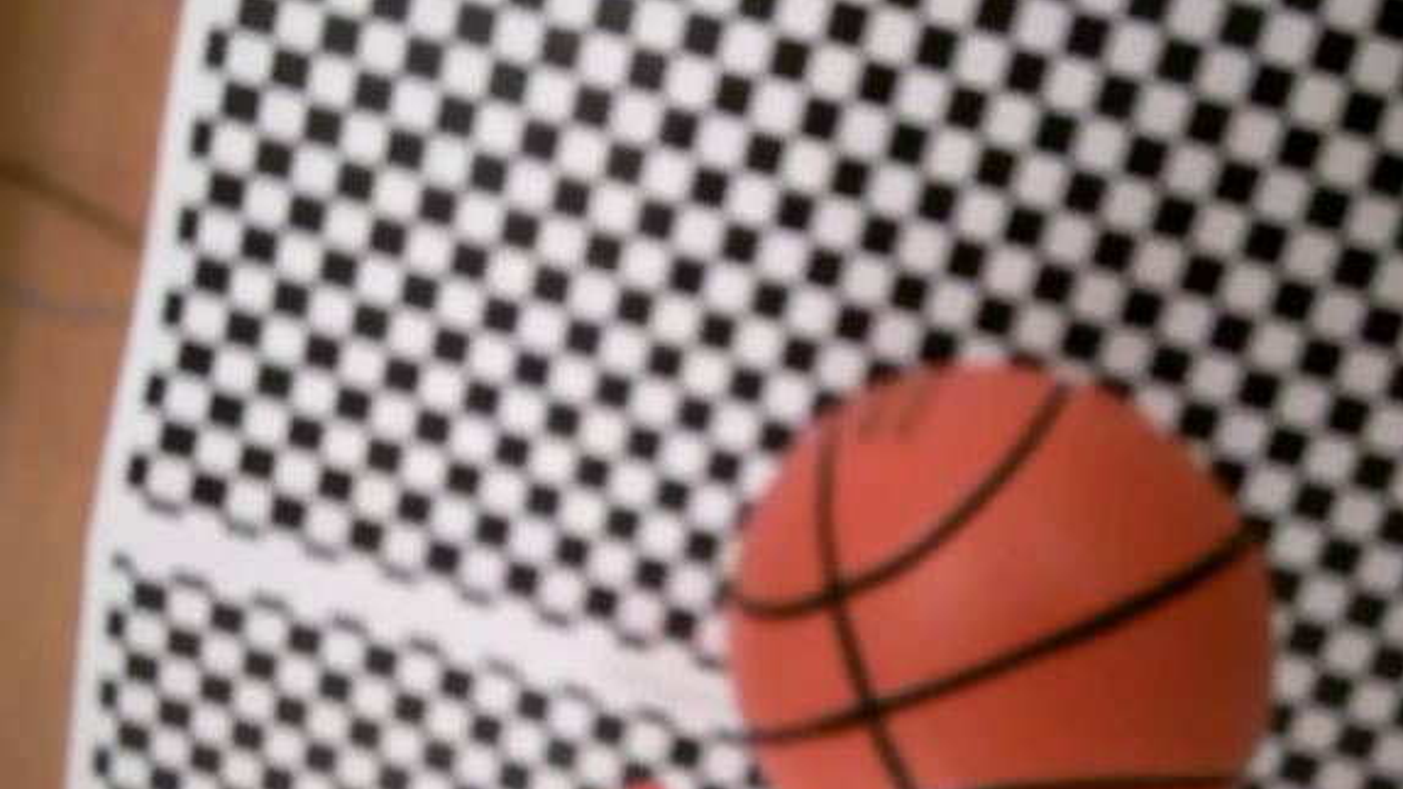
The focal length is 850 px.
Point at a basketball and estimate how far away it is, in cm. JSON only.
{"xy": [1003, 643], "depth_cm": 7.4}
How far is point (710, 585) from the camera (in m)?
0.14
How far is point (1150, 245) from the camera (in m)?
0.12
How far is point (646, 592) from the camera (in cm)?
13.6
